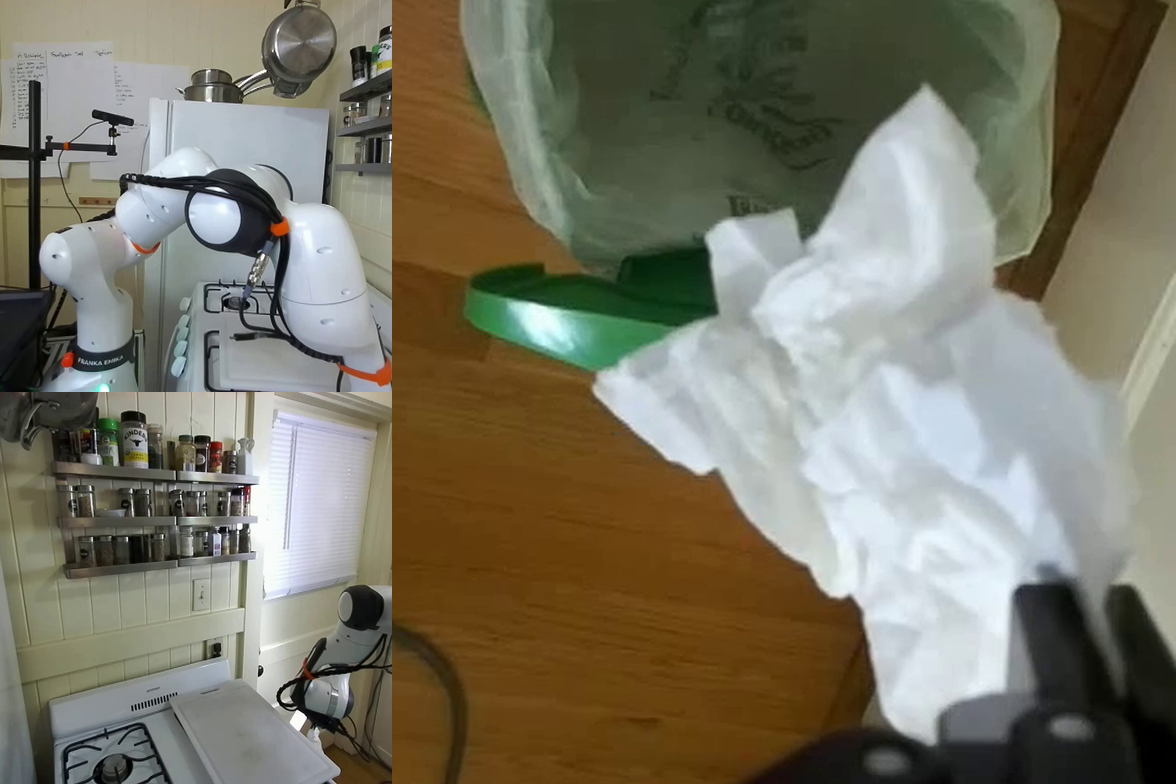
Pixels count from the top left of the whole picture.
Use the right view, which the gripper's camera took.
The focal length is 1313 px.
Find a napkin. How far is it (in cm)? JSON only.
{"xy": [910, 405], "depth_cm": 17.6}
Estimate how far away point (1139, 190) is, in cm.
88.9
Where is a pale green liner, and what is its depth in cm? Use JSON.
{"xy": [509, 56], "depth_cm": 59.6}
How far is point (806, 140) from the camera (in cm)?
81.3
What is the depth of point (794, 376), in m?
0.20
